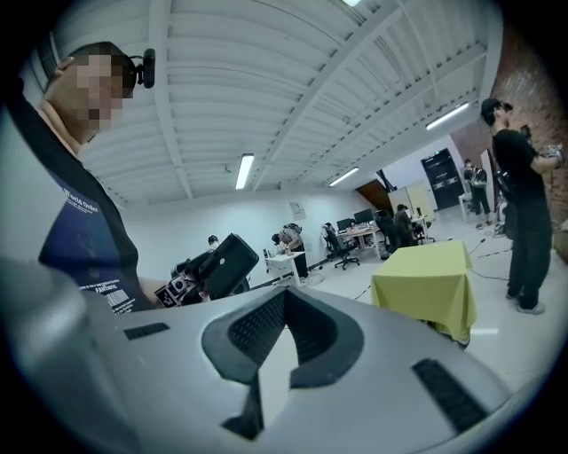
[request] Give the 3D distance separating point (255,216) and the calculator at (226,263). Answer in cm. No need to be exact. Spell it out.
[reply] three hundred sixty centimetres
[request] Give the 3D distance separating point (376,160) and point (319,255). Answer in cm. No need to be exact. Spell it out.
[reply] three hundred seventy-nine centimetres
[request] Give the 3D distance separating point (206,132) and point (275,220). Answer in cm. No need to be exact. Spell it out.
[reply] two hundred eighty-two centimetres
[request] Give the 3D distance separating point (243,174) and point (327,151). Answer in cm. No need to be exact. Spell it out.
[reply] two hundred seventeen centimetres
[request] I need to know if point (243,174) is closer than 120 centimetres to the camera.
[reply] nope
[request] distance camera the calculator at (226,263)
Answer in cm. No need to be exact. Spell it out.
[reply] twenty-four centimetres
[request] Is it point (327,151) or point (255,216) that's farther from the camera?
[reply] point (255,216)
